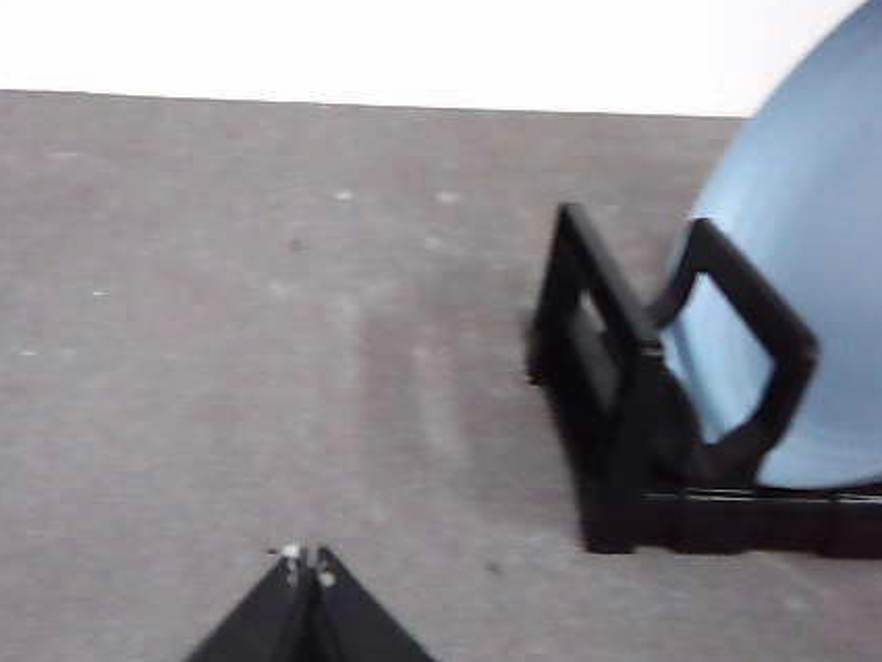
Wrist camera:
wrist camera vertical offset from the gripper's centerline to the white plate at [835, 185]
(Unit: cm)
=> up 1.7
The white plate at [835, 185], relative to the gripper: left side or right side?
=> right
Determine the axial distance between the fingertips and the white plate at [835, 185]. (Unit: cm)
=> 25.9
